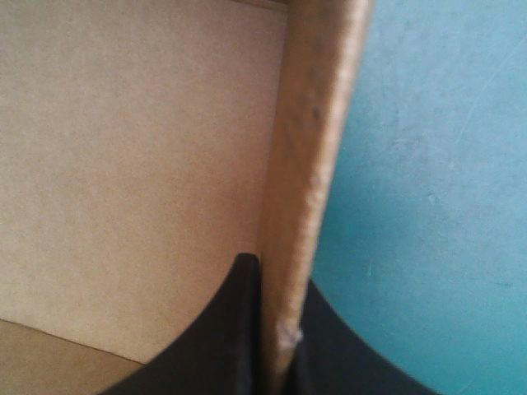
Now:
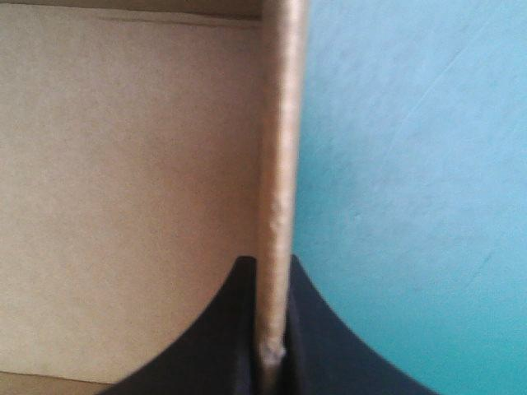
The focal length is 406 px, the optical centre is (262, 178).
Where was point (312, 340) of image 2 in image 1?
on the gripper
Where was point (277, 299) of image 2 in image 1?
moved
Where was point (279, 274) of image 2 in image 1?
moved
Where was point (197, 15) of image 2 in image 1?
out of view
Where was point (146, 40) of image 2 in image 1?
out of view
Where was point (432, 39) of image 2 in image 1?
out of view
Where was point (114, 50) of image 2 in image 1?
out of view
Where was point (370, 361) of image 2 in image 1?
on the gripper
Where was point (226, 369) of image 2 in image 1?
on the gripper
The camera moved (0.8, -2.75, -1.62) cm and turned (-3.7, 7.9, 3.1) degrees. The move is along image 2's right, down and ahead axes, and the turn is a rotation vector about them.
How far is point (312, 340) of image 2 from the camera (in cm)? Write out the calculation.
In image 1: it moves with the camera, so can't triangulate
Depth ~ 7.6 cm
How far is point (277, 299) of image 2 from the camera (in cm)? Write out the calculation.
In image 1: it moved, so can't triangulate
Depth ~ 9.0 cm
